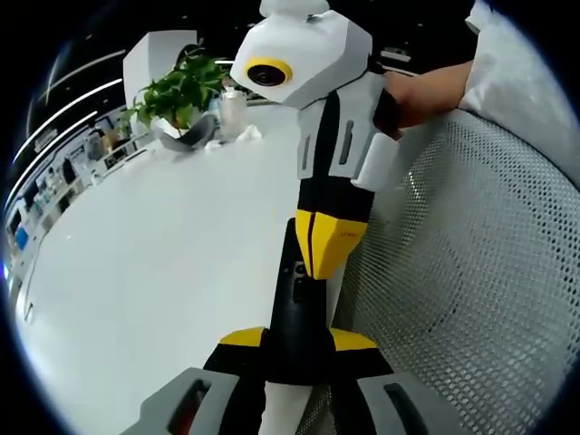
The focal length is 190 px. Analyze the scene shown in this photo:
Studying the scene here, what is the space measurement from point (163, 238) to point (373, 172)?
242 mm

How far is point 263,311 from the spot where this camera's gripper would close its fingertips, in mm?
32

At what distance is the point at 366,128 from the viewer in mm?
76

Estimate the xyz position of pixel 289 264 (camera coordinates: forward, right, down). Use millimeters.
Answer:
(149, -8, 26)

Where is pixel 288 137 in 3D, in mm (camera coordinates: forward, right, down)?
(463, -29, -249)

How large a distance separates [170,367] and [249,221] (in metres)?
0.175

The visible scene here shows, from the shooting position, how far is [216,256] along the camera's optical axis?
0.180 m

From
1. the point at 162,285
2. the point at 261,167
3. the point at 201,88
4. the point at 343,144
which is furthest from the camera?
the point at 201,88

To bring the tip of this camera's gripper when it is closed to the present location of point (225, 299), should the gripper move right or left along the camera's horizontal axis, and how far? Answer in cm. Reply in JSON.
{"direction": "left", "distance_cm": 6.0}

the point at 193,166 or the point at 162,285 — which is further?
the point at 193,166

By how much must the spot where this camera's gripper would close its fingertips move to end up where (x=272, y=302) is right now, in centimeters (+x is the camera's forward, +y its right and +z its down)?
(2.1, -1.9, 0.6)

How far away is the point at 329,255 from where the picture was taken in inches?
4.32

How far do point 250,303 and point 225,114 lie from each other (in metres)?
0.498

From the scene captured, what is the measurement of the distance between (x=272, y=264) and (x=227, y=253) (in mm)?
49

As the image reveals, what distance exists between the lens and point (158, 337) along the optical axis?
0.368 feet

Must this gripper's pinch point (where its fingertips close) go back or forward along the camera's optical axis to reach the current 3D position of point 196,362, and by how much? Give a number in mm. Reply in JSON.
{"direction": "back", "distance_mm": 21}

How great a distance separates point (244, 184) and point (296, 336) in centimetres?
23.8

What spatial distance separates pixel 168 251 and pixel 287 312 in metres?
0.161

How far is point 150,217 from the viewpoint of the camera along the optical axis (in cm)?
23.5

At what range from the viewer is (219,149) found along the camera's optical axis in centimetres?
43.1

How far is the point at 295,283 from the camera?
13.5 centimetres

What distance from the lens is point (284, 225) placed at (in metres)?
0.210

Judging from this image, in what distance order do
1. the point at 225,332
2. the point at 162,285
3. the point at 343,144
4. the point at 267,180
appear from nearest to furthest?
1. the point at 343,144
2. the point at 225,332
3. the point at 162,285
4. the point at 267,180

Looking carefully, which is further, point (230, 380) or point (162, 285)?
point (162, 285)

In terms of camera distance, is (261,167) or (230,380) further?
(261,167)

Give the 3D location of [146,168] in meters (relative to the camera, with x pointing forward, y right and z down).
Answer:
(0.419, -0.465, -0.193)

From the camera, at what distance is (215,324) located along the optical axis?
12.8 centimetres
